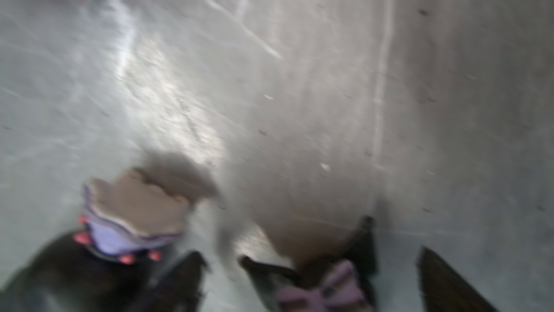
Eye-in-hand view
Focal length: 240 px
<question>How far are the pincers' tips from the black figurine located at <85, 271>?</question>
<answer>approx. 7.4 centimeters</answer>
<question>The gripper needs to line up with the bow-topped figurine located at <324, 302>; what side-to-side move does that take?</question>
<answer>right 0.6 centimeters</answer>
